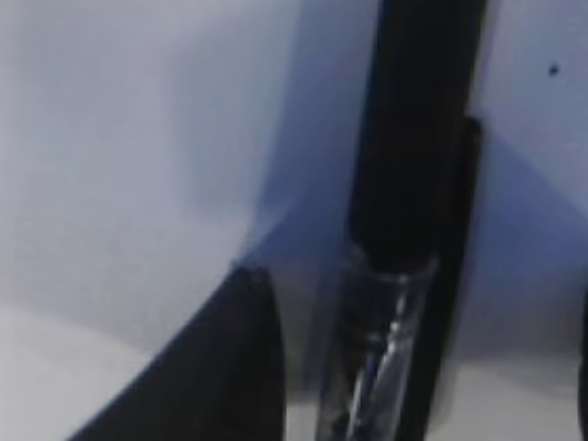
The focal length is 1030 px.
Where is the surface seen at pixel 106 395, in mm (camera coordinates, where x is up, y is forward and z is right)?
(-21, 134, -22)

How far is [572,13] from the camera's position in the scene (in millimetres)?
100

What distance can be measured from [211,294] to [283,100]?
0.03 m

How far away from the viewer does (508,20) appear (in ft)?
0.33

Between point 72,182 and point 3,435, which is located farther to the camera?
point 3,435

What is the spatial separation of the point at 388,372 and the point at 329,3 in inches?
1.67

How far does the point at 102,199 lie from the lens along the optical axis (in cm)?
11.8

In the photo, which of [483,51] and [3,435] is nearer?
[483,51]

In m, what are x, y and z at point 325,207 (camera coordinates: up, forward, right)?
(0.001, 0.116, 0.003)

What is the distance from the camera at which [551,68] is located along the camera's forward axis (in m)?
0.10

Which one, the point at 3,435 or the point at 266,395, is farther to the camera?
the point at 3,435

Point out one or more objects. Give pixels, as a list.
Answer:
- black-capped clear pen (420, 163)

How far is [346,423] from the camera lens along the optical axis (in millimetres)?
122

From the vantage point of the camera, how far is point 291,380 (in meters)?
0.13

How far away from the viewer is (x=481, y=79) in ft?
0.35

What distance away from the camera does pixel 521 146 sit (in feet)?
0.36
